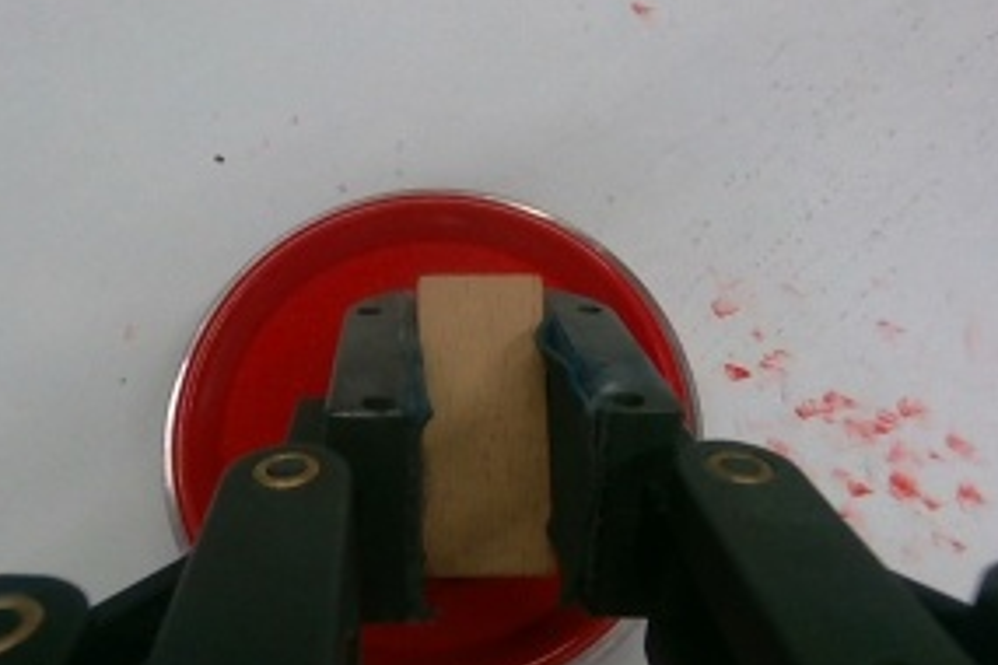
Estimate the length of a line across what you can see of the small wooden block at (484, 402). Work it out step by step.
Actual size ≈ 4.0 cm
Opposite edges: (481, 276), (490, 577)
Size in the image = √((490 − 481)² + (577 − 276)²) = 301 px
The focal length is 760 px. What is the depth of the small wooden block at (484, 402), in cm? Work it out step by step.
Distance from the camera = focal length × actual size ÷ size in the image = 760 × 4.0 ÷ 301 = 10.1 cm
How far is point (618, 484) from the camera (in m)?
0.083
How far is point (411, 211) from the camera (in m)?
0.120
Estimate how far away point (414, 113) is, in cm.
14.2
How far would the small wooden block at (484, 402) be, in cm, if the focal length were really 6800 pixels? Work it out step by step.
Distance from the camera = focal length × actual size ÷ size in the image = 6800 × 4.0 ÷ 301 = 90.4 cm
